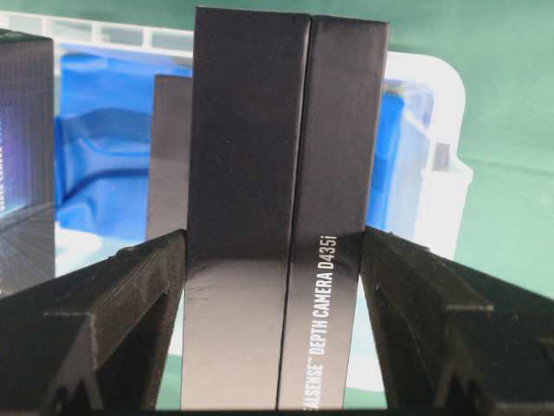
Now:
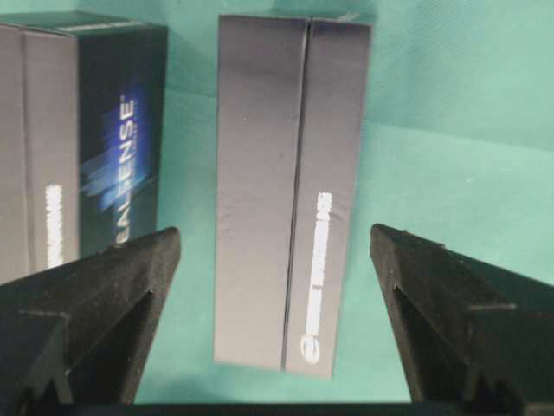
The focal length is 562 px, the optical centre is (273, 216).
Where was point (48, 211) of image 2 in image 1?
out of view
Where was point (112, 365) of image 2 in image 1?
on the gripper
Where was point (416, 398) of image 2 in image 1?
on the gripper
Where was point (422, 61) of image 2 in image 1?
hidden
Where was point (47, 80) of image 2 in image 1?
hidden
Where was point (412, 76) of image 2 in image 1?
hidden
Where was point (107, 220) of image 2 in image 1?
out of view
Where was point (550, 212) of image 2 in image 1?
out of view
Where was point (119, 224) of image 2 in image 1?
out of view
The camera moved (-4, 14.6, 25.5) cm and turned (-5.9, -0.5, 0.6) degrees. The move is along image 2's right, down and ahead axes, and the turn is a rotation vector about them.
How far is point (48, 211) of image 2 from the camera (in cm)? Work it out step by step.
In image 1: out of view, so can't triangulate
Depth by eye ≈ 22.9 cm
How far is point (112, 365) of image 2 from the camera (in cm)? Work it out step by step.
In image 1: it moves with the camera, so can't triangulate
Depth by eye ≈ 12.1 cm
